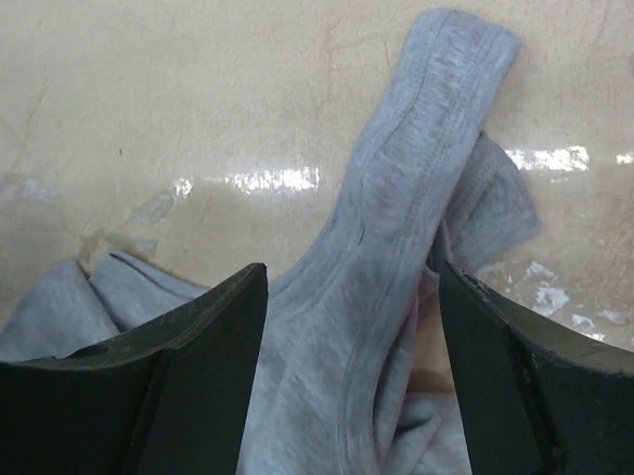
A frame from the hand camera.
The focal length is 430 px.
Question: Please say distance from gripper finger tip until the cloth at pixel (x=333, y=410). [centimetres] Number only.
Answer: 5.8

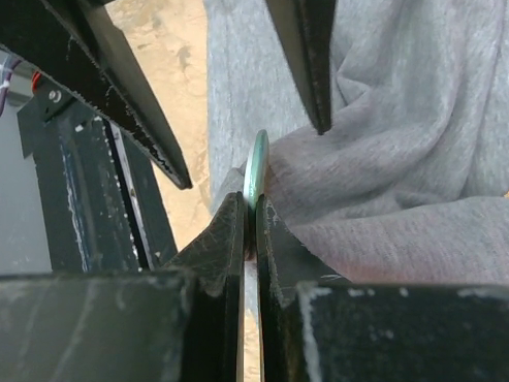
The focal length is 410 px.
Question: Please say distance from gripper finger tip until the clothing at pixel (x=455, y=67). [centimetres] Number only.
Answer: 15.7

